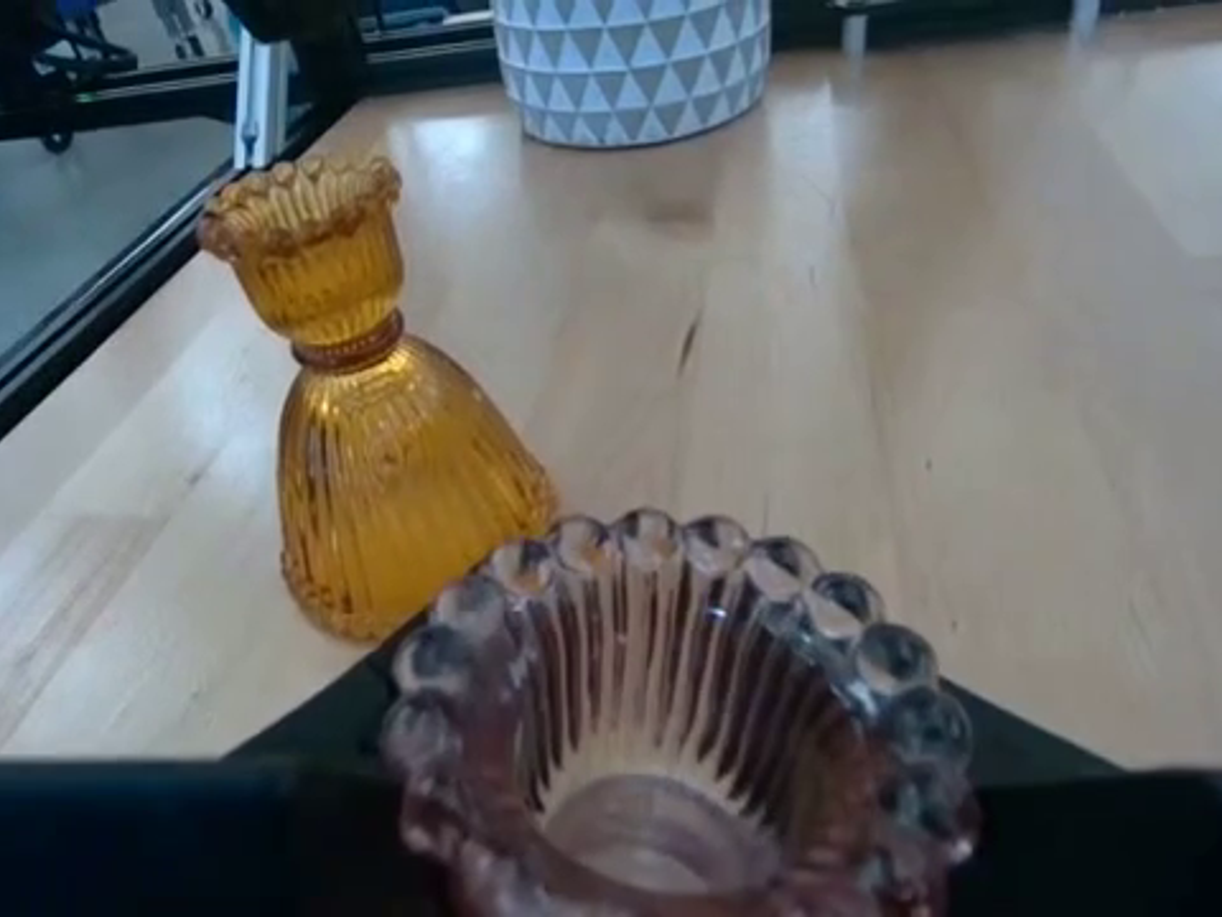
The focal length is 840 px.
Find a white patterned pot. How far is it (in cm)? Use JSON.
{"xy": [632, 72], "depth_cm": 35.2}
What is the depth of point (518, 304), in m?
0.29
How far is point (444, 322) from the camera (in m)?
0.29
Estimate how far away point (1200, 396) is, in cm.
20.1
